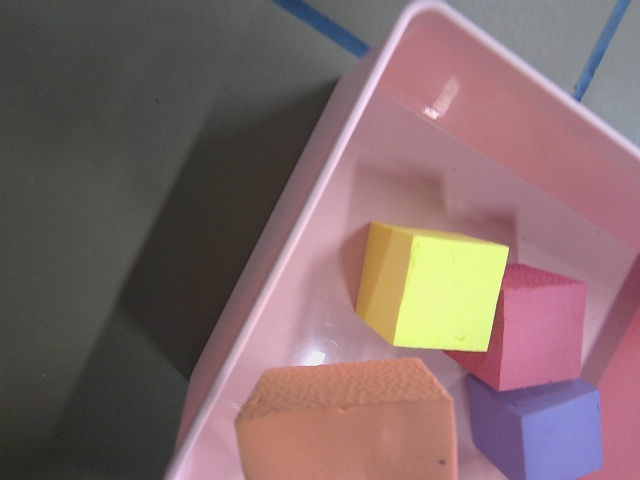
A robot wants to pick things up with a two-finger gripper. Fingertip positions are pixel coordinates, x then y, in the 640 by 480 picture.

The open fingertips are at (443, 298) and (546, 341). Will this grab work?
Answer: No

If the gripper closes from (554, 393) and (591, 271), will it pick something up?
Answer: No

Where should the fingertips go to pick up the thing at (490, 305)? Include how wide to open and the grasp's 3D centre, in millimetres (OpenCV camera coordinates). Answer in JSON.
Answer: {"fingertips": [[430, 352], [455, 215]], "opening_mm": 88, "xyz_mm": [76, 26, 289]}

